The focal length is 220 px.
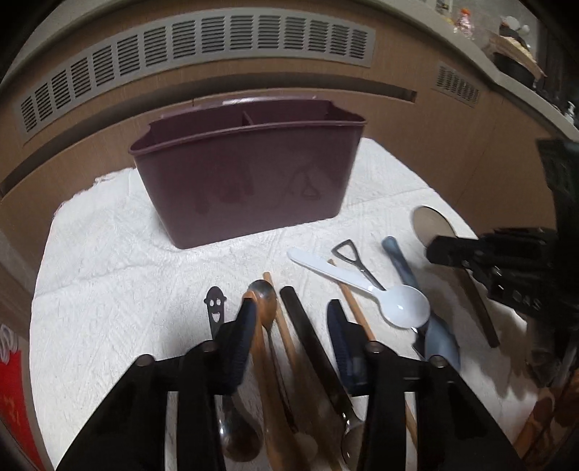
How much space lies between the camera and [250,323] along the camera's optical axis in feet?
0.332

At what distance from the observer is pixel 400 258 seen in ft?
0.660

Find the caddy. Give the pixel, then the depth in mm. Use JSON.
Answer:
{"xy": [249, 170], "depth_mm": 155}

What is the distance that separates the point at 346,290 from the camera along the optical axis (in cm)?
17.7

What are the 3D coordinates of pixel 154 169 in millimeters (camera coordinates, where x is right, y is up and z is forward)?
(-93, 51, 125)

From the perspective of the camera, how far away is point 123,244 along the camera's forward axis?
0.614 ft

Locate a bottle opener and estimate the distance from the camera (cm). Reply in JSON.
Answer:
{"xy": [356, 263], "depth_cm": 19.7}

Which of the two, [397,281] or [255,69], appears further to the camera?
[255,69]

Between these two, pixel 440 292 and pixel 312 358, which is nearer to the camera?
pixel 312 358

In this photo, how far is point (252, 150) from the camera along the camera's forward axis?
143 millimetres

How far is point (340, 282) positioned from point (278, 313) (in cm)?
5.9

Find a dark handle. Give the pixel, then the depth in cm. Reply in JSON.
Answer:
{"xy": [307, 333], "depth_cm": 15.2}

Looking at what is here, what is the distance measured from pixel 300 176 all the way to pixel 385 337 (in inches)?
5.74

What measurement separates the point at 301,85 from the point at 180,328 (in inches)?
14.02

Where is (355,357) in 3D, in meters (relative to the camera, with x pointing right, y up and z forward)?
(0.024, -0.042, 0.074)

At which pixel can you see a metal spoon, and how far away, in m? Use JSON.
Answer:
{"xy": [267, 300], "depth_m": 0.152}

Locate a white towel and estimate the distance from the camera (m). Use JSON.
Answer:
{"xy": [108, 261], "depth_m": 0.173}

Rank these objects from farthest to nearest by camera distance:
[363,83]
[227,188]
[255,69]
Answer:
1. [363,83]
2. [255,69]
3. [227,188]

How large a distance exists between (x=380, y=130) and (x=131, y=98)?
451mm

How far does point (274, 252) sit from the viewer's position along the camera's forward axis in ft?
0.650

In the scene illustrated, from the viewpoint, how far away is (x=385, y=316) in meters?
0.164

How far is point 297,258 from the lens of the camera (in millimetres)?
196

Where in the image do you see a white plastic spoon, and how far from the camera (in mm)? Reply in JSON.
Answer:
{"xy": [362, 286], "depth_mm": 181}
